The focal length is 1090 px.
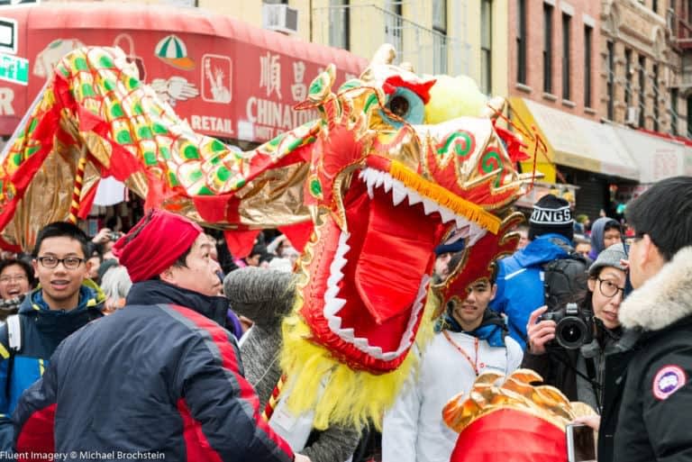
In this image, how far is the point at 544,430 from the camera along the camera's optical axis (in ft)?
11.8

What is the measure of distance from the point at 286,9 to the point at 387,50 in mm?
10427

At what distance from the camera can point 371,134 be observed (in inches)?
162

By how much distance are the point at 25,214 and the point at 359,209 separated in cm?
314

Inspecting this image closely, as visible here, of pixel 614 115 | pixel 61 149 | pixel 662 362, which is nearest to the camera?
pixel 662 362

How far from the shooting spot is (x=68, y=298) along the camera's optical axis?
4641mm

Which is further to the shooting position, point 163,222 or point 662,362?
point 163,222

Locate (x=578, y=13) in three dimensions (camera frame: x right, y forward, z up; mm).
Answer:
(5330, 24969, 4969)

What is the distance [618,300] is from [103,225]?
9.10 meters

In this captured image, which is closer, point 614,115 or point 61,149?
point 61,149

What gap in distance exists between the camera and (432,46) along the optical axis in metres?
18.4

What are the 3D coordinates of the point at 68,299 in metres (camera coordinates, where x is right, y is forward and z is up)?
(-1.18, 4.65, -0.29)

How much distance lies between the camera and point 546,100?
23.4 metres

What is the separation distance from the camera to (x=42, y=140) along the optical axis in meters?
6.52

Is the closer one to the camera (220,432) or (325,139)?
(220,432)

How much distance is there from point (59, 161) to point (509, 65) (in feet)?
52.6

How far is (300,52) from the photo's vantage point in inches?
572

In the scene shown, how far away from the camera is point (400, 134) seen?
4109 mm

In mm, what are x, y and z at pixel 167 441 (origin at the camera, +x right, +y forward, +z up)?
(-509, 3107, -600)

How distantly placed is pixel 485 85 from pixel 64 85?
15.4 m

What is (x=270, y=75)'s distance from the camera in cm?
1393

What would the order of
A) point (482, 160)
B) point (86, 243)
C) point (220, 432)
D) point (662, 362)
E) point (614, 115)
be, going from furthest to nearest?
1. point (614, 115)
2. point (86, 243)
3. point (482, 160)
4. point (220, 432)
5. point (662, 362)

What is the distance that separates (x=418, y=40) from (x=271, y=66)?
4.85 meters
